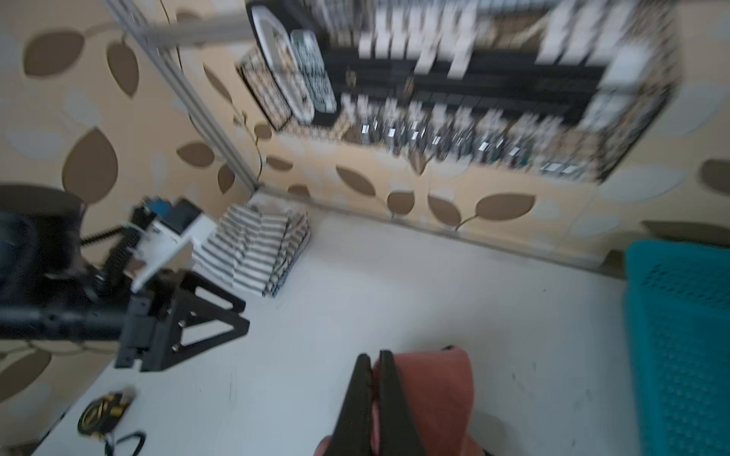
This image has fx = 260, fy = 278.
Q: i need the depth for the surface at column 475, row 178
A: Depth: 18.7 inches.
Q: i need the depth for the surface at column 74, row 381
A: Depth: 22.8 inches.
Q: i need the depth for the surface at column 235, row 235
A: Depth: 24.5 inches.
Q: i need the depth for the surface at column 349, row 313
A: Depth: 20.3 inches.
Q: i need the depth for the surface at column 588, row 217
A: Depth: 17.4 inches.
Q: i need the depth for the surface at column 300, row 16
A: Depth: 8.9 inches.
